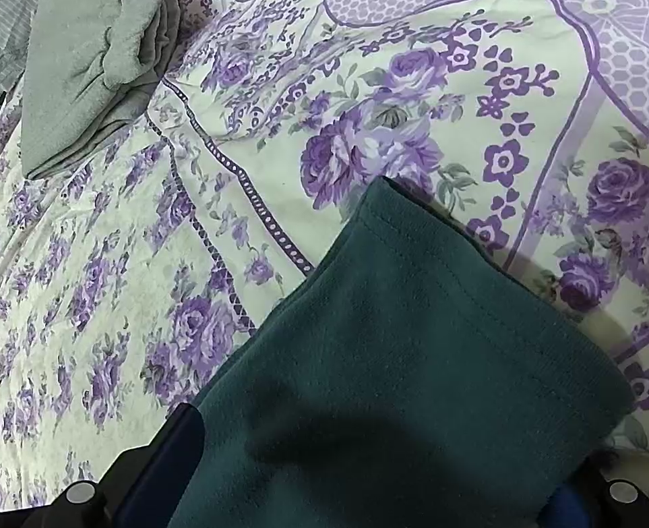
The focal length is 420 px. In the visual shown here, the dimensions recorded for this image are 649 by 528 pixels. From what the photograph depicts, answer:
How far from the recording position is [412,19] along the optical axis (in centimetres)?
16.7

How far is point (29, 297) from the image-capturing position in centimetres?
38.3

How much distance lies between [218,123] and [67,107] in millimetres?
253

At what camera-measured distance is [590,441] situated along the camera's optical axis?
0.07 metres

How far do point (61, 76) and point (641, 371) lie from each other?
51.5 centimetres

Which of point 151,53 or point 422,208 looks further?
point 151,53

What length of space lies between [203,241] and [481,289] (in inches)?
5.44

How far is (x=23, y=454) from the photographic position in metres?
0.28

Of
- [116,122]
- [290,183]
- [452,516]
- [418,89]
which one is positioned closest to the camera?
[452,516]

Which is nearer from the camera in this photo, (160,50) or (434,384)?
(434,384)

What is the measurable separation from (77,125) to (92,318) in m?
0.23

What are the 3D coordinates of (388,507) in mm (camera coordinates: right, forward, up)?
(15, 91, -61)

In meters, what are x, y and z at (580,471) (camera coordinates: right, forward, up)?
(0.056, 0.071, -0.045)

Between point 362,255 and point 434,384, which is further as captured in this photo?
point 362,255

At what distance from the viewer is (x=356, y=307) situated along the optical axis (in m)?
0.12

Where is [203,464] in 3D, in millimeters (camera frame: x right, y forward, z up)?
(-42, 124, -66)

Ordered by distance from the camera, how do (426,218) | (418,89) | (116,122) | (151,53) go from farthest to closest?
(116,122)
(151,53)
(418,89)
(426,218)

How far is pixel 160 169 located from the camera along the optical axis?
26.5 centimetres

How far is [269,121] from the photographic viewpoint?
0.651 ft

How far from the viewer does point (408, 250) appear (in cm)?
11.6

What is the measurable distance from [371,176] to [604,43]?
97 mm

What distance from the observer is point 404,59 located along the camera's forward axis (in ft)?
0.50

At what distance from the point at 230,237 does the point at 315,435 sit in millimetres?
102
